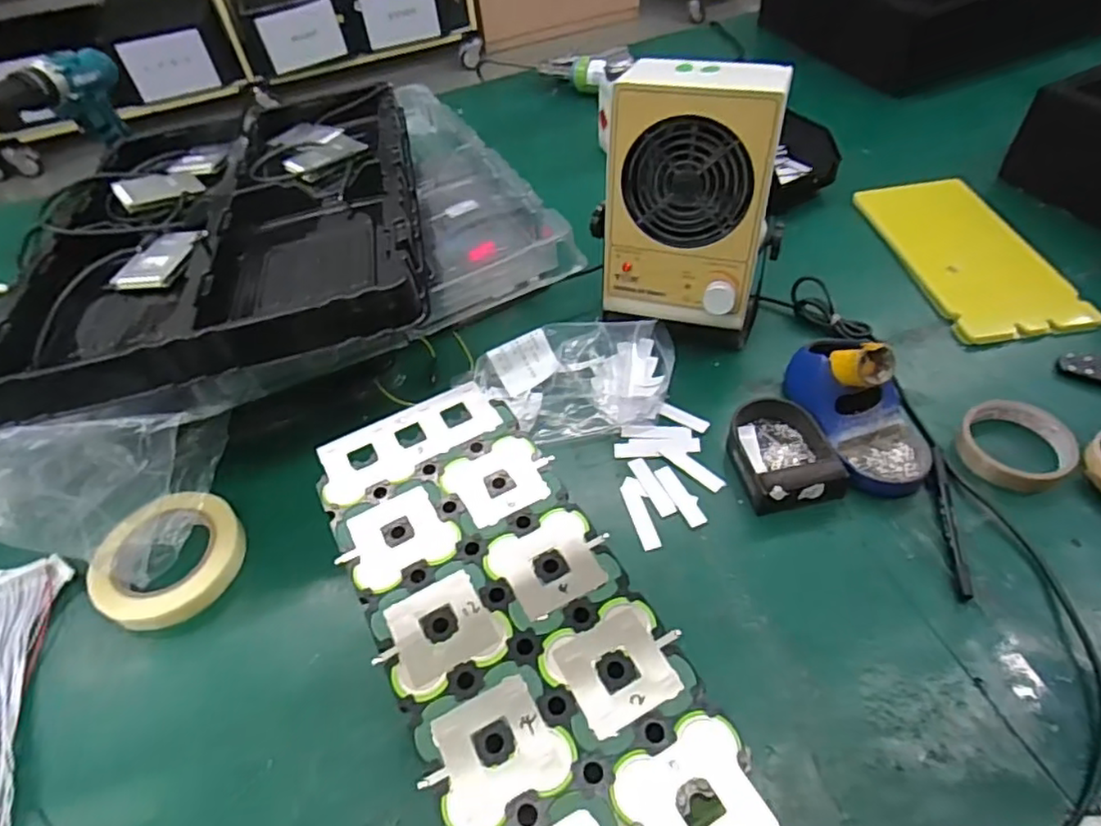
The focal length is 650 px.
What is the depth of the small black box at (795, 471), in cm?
57.1
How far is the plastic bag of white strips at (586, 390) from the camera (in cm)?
63.7
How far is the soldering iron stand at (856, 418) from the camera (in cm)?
56.7
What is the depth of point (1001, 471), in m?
0.550
